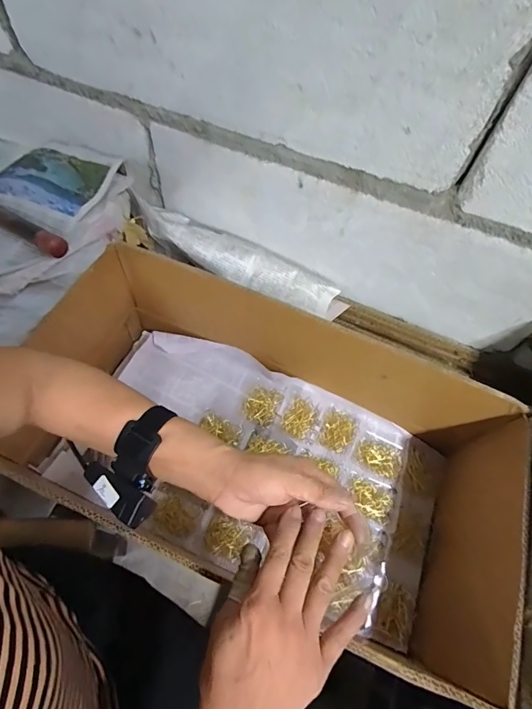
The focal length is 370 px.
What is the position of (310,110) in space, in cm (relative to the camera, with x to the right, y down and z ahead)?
(4.9, -27.0, 42.3)

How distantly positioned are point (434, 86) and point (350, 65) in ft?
0.27

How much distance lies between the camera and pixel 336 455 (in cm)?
60.1

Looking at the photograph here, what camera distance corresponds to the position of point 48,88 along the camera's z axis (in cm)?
54.0

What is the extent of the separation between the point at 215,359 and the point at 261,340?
0.10 m

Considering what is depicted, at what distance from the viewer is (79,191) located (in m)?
0.51

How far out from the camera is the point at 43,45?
523 millimetres

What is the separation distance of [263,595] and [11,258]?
505mm

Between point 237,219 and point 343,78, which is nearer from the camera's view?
point 343,78

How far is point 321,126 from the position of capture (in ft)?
1.42

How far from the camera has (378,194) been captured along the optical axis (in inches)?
18.47

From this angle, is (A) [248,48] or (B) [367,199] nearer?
(A) [248,48]

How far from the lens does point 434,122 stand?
38.3 cm

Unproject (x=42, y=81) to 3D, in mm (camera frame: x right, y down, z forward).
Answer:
(-323, -392, 535)

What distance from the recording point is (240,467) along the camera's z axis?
31.4cm

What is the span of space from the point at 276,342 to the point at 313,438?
0.557ft

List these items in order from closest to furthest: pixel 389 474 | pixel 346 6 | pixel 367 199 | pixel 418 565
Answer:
pixel 346 6, pixel 367 199, pixel 418 565, pixel 389 474

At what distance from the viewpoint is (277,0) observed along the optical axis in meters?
0.36

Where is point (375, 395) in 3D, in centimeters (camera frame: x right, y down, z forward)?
(17.3, 6.6, 59.7)

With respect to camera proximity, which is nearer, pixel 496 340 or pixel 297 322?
pixel 297 322

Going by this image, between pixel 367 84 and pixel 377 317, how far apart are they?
0.33 m

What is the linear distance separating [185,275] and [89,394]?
0.25m

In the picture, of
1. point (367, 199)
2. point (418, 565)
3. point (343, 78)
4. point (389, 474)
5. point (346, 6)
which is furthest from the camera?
point (389, 474)
